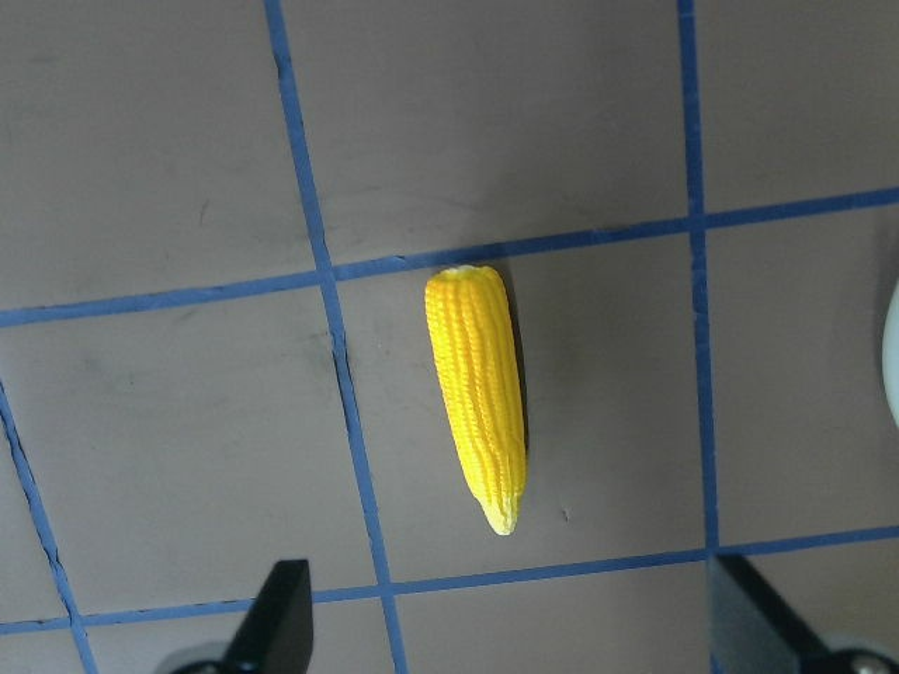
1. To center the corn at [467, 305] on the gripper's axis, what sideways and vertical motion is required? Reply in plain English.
Move 5 mm left and 54 mm up.
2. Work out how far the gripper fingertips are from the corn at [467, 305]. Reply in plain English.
That's about 234 mm.
